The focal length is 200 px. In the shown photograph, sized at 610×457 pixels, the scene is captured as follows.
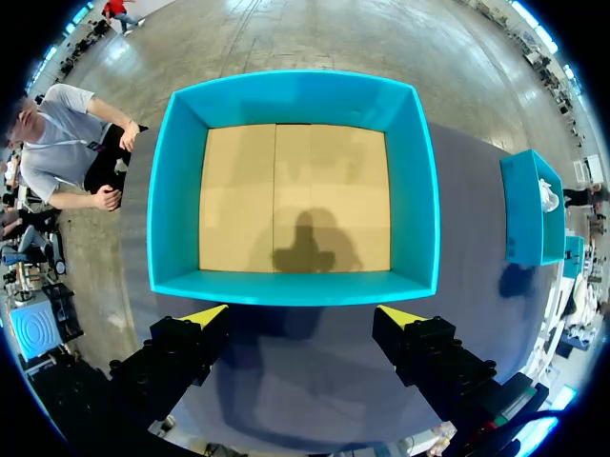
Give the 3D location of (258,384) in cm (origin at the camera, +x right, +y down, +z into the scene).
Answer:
(-9.9, 33.3, 34.6)

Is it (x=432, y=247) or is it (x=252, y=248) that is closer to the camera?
(x=432, y=247)

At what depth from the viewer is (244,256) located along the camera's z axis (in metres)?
0.340

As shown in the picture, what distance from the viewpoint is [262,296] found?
213 mm

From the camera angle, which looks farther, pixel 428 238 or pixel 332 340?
pixel 332 340

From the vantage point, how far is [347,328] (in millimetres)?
346

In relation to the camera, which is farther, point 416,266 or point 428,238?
point 416,266

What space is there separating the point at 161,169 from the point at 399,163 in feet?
1.208

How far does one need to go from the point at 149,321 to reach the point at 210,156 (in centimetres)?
41.0

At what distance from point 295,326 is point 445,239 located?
0.351 m

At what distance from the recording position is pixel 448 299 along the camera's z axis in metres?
0.348

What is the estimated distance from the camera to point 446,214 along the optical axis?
0.348m

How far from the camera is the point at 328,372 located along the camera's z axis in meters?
0.346

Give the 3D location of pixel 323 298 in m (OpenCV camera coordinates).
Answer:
(0.022, 0.070, 0.208)

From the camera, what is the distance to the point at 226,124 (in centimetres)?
33.0

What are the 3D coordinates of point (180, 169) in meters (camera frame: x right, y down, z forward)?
(-0.196, -0.101, 0.268)

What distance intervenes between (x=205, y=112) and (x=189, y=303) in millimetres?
367

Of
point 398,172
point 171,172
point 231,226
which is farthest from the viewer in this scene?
point 231,226

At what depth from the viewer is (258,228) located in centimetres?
34.1

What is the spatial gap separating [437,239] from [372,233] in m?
0.141

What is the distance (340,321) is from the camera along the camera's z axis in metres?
0.346

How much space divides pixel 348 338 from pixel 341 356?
0.149ft

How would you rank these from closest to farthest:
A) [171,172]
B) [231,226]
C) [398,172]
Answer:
[171,172], [398,172], [231,226]
